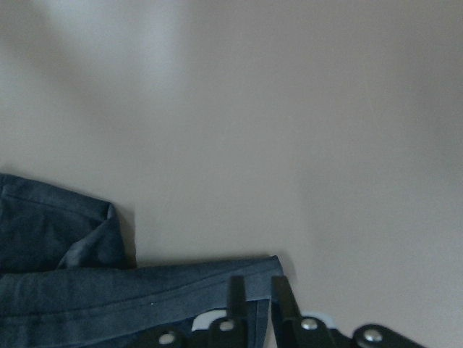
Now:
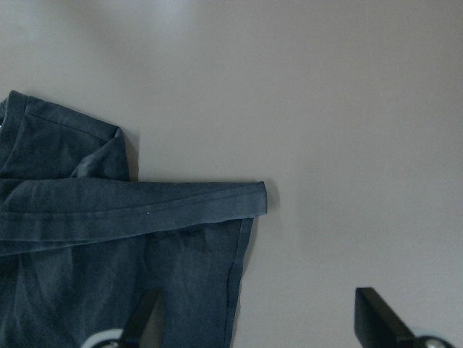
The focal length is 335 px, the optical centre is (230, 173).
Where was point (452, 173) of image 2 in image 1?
[451, 231]
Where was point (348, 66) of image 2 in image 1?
[326, 127]
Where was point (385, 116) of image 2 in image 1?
[373, 176]
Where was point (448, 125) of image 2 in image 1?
[437, 179]
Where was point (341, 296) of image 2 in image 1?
out of view
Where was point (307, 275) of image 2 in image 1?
out of view
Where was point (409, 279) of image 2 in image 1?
out of view
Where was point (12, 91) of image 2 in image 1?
out of view
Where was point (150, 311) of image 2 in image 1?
on the gripper
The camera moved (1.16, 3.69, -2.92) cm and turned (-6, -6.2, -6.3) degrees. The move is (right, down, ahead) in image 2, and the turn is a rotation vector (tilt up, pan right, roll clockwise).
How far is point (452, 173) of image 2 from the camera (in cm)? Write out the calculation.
Same point in image 1: (451, 231)
Lens distortion: small
Without the rotation = (451, 231) rotated by (6, 6.2, 6.3) degrees = (496, 226)
Parallax in y = 226 − 173 = 53 px
Pixels from centre = 226 − 173 = 53 px
Depth = (focal length × move down − pixels from centre × move ahead) ÷ parallax = (335 × 3.69 − 53 × (-2.92)) ÷ 53 = (1236.15 − (-154.76)) ÷ 53 = 1390.91 ÷ 53 = 26.2 cm
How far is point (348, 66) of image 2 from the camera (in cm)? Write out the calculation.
Same point in image 1: (326, 127)
Lens distortion: small
Without the rotation = (326, 127) rotated by (6, 6.2, 6.3) degrees = (376, 102)
Parallax in y = 102 − 66 = 36 px
Pixels from centre = 102 − 173 = -71 px
Depth = (focal length × move down − pixels from centre × move ahead) ÷ parallax = (335 × 3.69 − (-71) × (-2.92)) ÷ 36 = (1236.15 − 207.32) ÷ 36 = 1028.83 ÷ 36 = 28.6 cm
